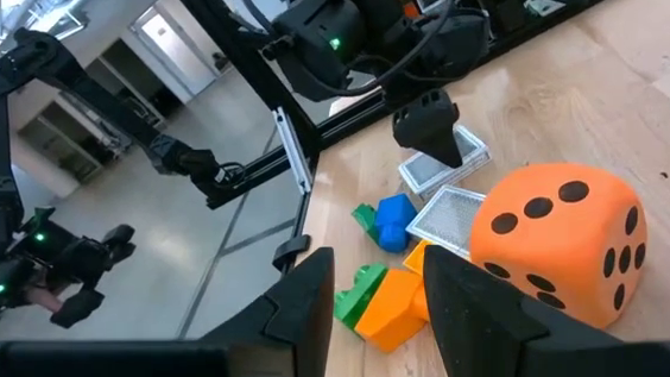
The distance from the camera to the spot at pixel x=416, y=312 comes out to 0.30 m.
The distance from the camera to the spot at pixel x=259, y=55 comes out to 0.59 m.
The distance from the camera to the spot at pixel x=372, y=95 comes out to 0.68 m.
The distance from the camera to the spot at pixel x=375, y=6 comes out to 0.33 m.
